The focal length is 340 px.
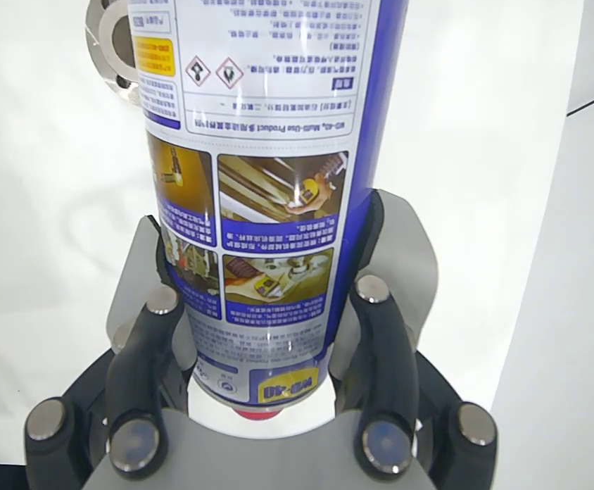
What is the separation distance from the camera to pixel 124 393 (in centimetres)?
6.8

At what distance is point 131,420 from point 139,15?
3.05 inches

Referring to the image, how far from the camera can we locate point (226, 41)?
5.5 centimetres

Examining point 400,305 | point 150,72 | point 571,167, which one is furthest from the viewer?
point 571,167

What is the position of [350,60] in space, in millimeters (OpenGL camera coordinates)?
(10, 35, -63)

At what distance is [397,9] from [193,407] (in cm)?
30.9

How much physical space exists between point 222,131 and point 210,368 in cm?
7.4

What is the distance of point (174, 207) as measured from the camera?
3.23 inches

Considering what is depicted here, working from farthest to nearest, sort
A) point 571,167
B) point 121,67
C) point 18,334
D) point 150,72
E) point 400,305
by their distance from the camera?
1. point 571,167
2. point 18,334
3. point 121,67
4. point 400,305
5. point 150,72

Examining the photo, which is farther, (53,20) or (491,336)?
(491,336)

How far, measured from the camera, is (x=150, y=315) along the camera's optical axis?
0.09m

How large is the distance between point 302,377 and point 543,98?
0.524 ft

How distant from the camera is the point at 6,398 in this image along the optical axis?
28.1 centimetres

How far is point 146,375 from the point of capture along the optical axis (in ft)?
0.23

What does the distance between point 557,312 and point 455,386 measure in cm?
109.2

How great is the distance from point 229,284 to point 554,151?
6.81 inches

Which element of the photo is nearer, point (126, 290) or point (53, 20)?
point (126, 290)

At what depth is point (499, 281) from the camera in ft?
0.70

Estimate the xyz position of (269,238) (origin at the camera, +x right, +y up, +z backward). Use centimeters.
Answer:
(-0.7, 0.1, -8.0)

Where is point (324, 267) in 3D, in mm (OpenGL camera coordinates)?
(6, -7, -90)

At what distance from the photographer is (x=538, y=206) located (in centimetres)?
18.4

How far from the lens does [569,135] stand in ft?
2.54
